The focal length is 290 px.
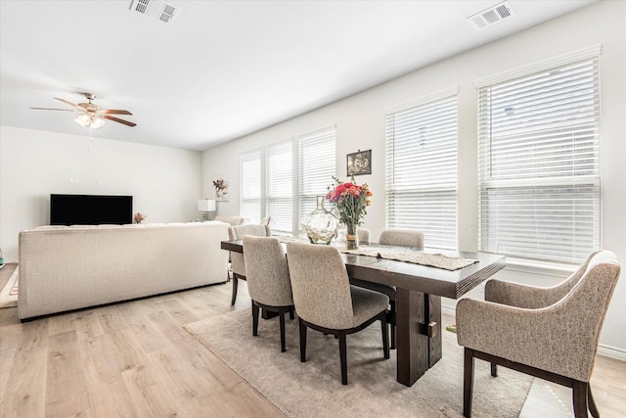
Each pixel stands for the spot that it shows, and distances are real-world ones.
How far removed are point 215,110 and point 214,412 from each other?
4.14 m

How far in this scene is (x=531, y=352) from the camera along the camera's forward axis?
130 centimetres

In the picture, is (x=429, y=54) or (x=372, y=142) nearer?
(x=429, y=54)

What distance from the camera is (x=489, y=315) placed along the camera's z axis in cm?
139

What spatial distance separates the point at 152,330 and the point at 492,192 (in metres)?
3.42

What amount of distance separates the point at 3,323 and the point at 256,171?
13.6ft

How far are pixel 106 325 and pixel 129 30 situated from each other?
8.84ft

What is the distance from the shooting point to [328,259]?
1.69 metres

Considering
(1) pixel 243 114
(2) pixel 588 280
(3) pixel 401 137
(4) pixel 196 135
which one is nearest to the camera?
(2) pixel 588 280

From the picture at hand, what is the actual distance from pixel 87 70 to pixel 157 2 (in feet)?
5.64

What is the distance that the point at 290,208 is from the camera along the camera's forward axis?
520 cm

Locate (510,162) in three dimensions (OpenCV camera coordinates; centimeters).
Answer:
(181, -42, 263)

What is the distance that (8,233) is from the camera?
543 cm

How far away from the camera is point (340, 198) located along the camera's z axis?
2340 millimetres

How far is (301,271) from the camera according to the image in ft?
6.05

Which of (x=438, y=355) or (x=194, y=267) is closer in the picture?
(x=438, y=355)

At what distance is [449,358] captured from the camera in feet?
6.89

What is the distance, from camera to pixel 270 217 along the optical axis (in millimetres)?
5457

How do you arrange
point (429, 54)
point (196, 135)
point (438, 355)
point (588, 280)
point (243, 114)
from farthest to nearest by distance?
point (196, 135) > point (243, 114) > point (429, 54) > point (438, 355) > point (588, 280)

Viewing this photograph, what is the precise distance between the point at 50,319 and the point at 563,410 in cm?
420

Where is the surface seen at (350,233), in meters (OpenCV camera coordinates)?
(0.32, 0.21, 2.42)

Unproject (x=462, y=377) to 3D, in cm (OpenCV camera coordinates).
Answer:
(97, 110, 187)

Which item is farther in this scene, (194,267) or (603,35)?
(194,267)
